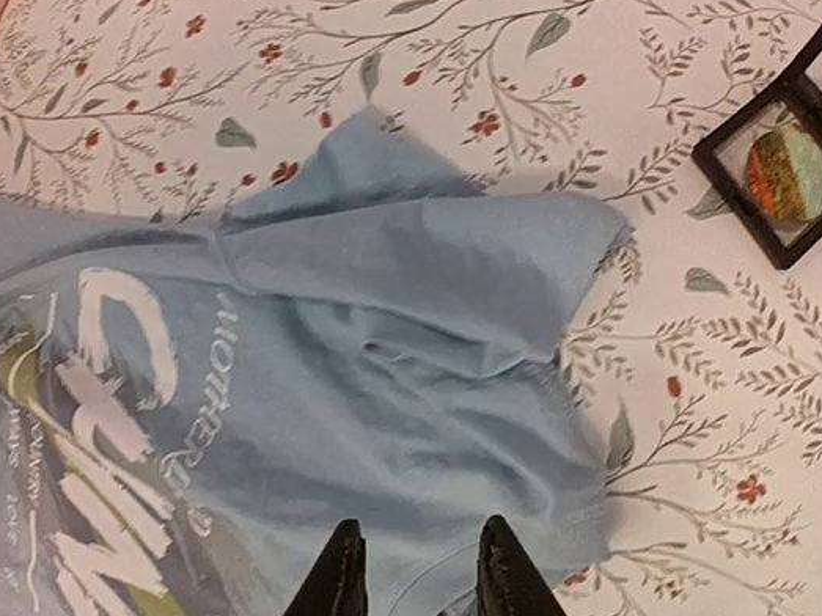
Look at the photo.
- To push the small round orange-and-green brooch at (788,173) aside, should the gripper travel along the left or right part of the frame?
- right
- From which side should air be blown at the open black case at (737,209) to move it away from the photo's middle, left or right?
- left
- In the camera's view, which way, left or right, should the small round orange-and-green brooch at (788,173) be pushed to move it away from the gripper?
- right
